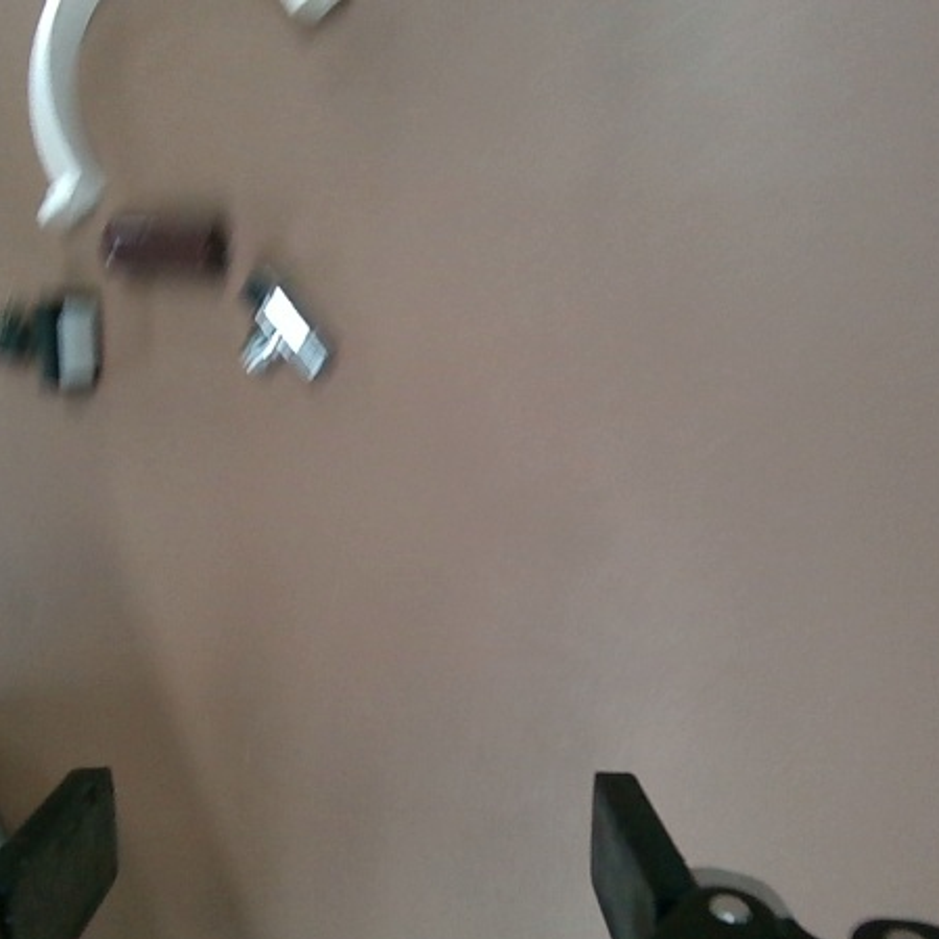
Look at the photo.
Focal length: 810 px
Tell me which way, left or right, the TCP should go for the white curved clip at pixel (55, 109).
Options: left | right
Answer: left
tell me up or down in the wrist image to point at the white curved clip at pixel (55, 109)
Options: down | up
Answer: up
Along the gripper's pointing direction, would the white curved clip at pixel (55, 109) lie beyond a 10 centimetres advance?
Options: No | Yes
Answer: Yes
